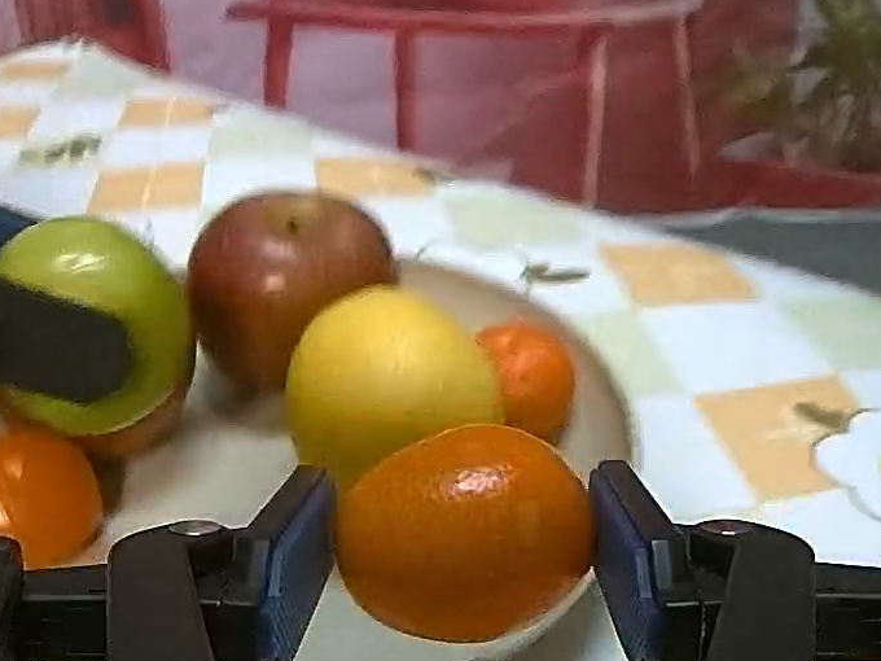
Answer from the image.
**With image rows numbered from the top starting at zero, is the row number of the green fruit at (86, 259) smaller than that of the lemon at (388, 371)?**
Yes.

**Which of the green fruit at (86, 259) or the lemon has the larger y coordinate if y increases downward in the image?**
The lemon.

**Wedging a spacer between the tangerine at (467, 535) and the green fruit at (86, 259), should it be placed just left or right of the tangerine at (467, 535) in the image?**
Left.

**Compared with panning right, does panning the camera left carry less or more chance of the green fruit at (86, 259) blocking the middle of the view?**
More.

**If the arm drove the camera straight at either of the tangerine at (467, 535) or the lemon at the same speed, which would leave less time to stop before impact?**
The tangerine.

